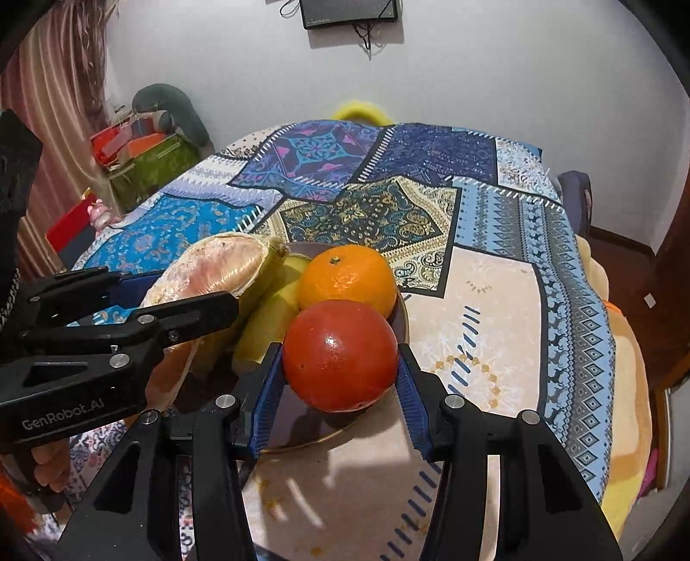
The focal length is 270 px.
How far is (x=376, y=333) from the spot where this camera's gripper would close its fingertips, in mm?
37

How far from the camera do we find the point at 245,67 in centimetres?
92.7

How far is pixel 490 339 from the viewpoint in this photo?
171 millimetres

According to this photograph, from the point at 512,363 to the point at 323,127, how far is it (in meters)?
0.513

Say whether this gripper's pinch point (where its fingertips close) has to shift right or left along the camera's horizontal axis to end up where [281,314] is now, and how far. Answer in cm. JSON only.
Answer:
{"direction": "left", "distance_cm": 3.8}

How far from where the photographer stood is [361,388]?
0.306ft

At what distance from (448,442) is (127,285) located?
0.528ft

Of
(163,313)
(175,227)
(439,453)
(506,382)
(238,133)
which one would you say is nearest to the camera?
(439,453)

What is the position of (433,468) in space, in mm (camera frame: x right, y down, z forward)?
(57, 108, 124)

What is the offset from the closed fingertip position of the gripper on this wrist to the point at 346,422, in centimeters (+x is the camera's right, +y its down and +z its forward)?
(0.4, 3.8, 0.3)

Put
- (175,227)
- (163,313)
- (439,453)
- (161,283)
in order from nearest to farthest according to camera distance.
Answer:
(439,453) → (163,313) → (161,283) → (175,227)

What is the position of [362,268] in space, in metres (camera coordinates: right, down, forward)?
(0.015, -0.011, 0.164)

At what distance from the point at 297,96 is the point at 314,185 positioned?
1.000 m

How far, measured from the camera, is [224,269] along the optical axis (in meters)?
0.123

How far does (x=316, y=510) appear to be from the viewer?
0.370 ft

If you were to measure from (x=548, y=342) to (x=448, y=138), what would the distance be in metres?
0.369

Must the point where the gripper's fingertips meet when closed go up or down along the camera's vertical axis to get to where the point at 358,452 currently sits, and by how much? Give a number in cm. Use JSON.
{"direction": "down", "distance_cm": 6.3}

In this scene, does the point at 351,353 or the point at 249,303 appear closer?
the point at 351,353

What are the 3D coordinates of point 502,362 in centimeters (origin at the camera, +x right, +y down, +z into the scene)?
(11.7, 5.4, 15.8)

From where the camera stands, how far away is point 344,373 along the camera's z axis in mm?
91

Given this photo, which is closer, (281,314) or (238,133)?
(281,314)

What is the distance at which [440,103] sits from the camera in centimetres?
89.2

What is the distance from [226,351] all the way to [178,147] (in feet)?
5.100

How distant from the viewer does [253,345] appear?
15.6cm

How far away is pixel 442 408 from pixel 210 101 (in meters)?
1.636

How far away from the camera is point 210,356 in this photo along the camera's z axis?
6.02 inches

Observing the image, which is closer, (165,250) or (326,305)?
(326,305)
